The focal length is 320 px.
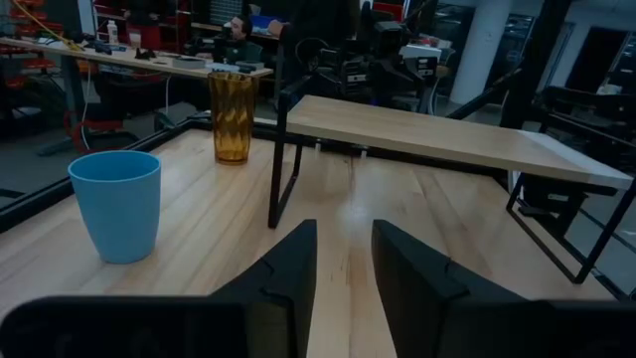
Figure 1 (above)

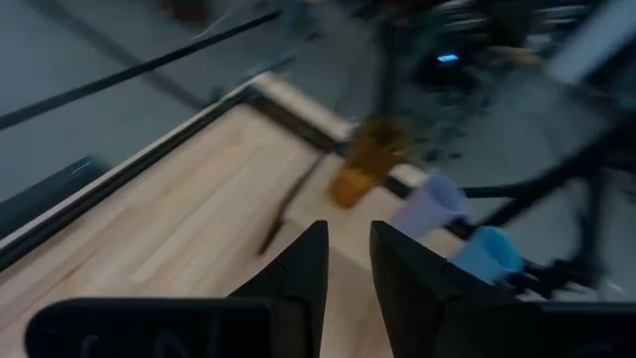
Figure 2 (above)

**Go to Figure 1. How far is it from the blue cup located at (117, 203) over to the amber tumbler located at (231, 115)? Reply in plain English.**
Roughly 30.4 centimeters in a straight line.

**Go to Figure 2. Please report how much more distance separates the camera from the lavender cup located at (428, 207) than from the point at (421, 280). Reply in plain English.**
Something like 45.4 centimeters.

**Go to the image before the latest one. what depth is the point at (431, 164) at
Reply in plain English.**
The depth is 77.1 centimeters.

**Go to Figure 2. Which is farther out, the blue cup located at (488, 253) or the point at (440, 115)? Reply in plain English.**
The point at (440, 115) is the more distant one.

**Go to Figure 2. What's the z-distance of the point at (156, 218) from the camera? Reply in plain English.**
It's about 58.1 centimeters away.

